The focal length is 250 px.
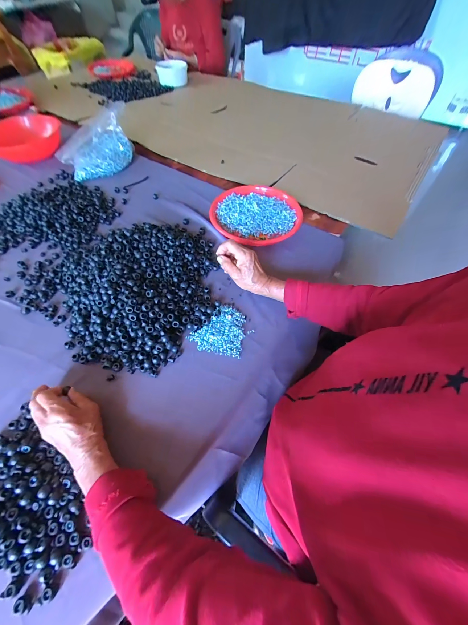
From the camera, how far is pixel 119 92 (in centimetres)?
111.8

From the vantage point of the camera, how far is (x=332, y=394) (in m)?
0.292

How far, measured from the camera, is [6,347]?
0.461m

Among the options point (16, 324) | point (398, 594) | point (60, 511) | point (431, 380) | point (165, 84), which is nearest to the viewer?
point (398, 594)

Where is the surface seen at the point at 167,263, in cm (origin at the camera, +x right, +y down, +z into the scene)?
(-14.4, -10.5, 53.1)

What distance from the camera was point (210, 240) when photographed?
62.9 centimetres

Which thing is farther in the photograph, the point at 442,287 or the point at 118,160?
the point at 118,160

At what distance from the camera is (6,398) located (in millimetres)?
414

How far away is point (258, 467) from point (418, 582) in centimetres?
37.3

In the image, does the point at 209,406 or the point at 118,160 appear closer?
the point at 209,406

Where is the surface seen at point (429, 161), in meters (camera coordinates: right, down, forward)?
(0.742, -0.573, 0.935)

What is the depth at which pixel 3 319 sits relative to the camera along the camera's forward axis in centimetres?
49.0

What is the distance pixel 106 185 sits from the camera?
2.436ft

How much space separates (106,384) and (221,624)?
0.343 meters

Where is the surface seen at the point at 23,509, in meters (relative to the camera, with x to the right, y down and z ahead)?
(-0.274, 0.257, 0.321)

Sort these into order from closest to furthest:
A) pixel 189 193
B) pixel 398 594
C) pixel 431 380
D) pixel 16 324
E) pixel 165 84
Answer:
pixel 398 594 < pixel 431 380 < pixel 16 324 < pixel 189 193 < pixel 165 84

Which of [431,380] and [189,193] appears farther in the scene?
[189,193]

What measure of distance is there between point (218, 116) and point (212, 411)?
1249 millimetres

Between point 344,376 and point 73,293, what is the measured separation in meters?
0.519

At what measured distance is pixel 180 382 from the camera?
429 mm

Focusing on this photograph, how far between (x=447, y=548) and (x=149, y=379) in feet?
1.315

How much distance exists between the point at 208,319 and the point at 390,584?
0.401 m

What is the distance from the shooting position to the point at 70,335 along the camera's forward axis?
0.467m
